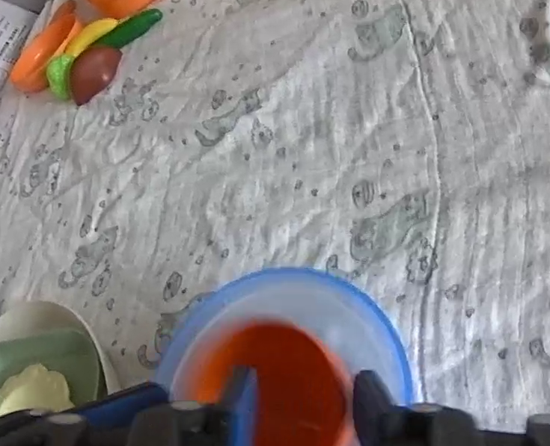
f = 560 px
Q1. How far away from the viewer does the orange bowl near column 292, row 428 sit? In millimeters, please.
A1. The depth is 146 mm.

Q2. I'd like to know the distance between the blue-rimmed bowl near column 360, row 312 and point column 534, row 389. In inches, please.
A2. Somewhere around 3.0 in.

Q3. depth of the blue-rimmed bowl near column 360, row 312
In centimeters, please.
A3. Around 16.8 cm.

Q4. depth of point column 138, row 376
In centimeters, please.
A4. Roughly 27.7 cm.

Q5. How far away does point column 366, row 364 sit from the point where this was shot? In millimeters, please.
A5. About 152 mm.

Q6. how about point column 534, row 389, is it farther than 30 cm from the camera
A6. nope

